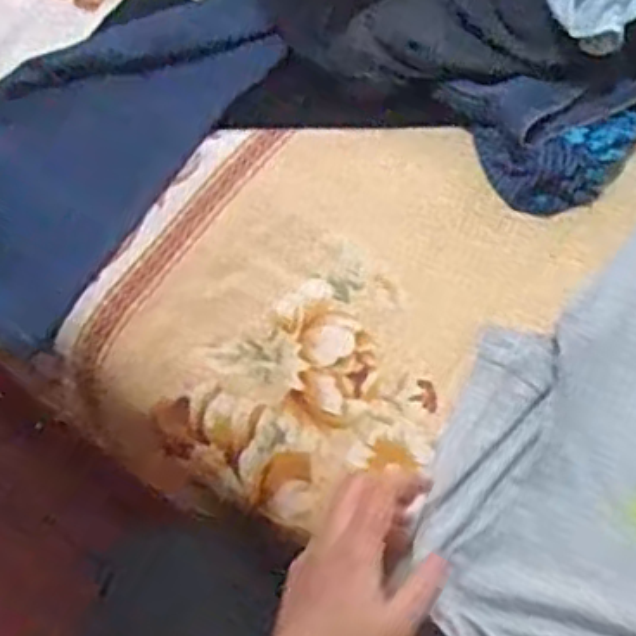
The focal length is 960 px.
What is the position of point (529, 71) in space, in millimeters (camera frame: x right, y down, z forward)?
(168, -196, 733)

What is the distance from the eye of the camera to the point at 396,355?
666 millimetres

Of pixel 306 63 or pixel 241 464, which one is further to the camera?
pixel 306 63

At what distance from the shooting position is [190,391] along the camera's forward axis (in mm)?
687

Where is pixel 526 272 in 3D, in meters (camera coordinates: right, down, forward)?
(0.149, -0.033, 0.672)

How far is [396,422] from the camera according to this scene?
0.647m

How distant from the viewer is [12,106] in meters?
0.816

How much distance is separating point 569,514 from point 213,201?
0.350m

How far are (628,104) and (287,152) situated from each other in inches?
10.66

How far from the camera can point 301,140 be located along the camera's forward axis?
751 mm

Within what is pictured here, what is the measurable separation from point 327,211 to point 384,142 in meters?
0.078

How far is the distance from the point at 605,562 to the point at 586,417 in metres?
0.089

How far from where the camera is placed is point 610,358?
24.70 inches

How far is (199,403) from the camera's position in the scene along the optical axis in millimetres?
684

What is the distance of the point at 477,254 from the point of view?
2.242 feet

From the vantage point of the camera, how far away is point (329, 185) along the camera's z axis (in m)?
0.723

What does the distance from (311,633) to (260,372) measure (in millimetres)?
198

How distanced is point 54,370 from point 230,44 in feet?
0.985

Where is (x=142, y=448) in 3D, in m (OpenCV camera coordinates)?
(-0.128, 0.094, 0.749)
